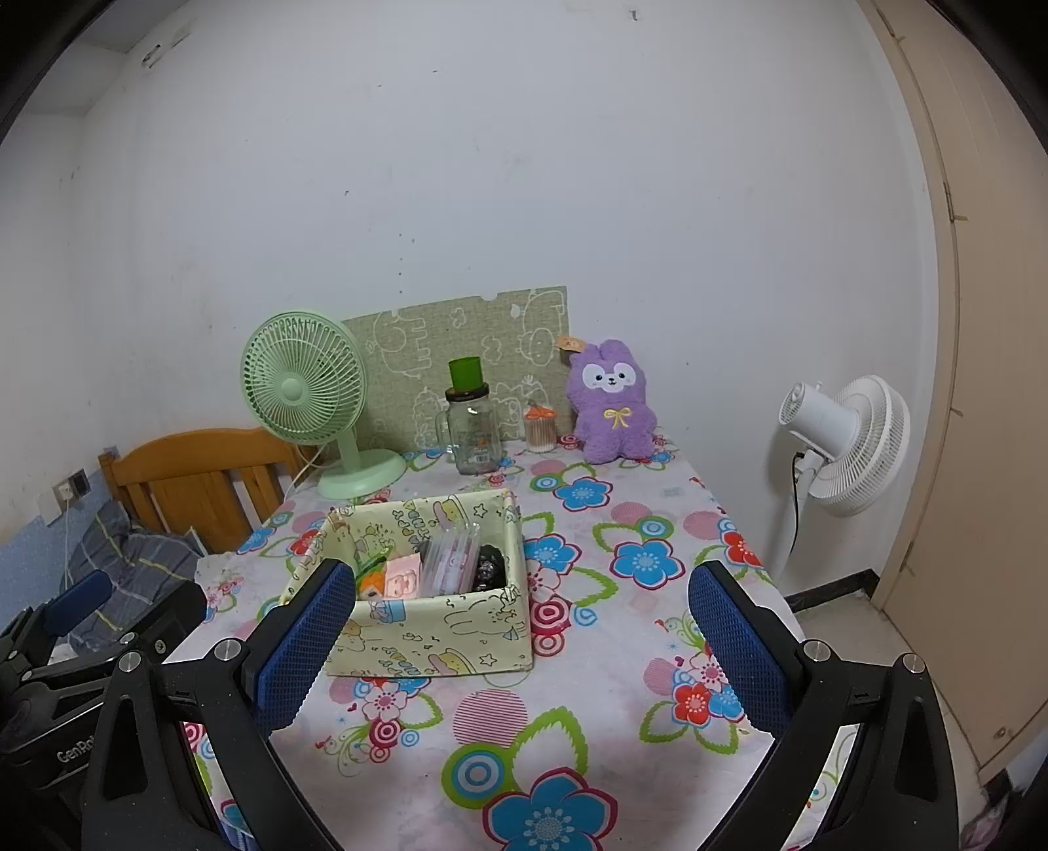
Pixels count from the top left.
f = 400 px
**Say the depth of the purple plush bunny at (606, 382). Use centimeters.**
64.4 cm

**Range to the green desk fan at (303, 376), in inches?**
20.2 in

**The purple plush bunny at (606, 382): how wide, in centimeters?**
11.9 cm

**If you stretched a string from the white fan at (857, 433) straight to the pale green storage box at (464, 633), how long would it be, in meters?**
0.736 m

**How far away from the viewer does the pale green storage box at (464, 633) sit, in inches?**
10.7 in

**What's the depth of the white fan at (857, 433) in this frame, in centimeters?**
55.2 cm

